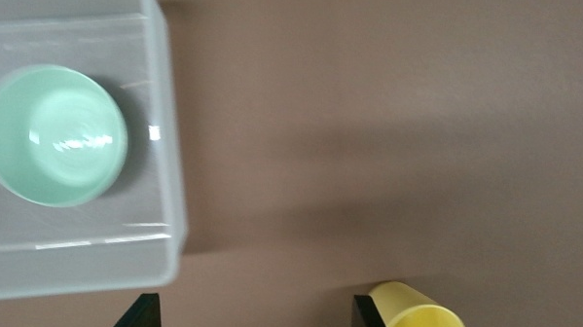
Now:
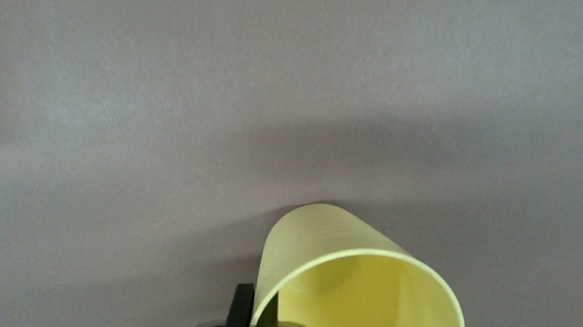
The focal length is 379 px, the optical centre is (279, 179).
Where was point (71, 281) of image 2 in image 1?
[262, 318]
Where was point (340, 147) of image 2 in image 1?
[404, 251]
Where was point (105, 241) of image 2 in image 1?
[282, 298]
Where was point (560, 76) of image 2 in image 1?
[518, 215]
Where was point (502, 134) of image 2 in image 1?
[488, 245]
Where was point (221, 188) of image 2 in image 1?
[342, 271]
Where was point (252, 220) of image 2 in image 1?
[357, 288]
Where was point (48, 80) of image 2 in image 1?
[260, 217]
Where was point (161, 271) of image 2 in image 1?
[309, 313]
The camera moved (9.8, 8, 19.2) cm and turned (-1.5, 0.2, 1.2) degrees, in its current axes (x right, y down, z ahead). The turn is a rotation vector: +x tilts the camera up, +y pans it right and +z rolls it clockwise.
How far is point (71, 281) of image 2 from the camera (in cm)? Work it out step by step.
In image 1: (262, 318)
Lens distortion: small
Without the rotation = (262, 318) rotated by (1.5, -0.2, -1.2) degrees = (264, 307)
Disparity in x = 264 − 71 = 193 px
Pixels from centre = 264 − 279 = -15 px
Depth = (focal length × move right − pixels from centre × move ahead) / disparity = (379 × 9.8 − (-15) × 19.2) / 193 = (3714.2 − (-288)) / 193 = 4002.2 / 193 = 20.7 cm
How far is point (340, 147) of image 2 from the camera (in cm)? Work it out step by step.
In image 1: (404, 251)
Lens distortion: small
Without the rotation = (404, 251) rotated by (1.5, -0.2, -1.2) degrees = (403, 238)
Disparity in y = 238 − 147 = 91 px
Pixels from centre = 238 − 179 = 59 px
Depth = (focal length × move down − pixels from centre × move ahead) / disparity = (379 × 8 − 59 × 19.2) / 91 = (3032 − 1132.8) / 91 = 1899.2 / 91 = 20.9 cm
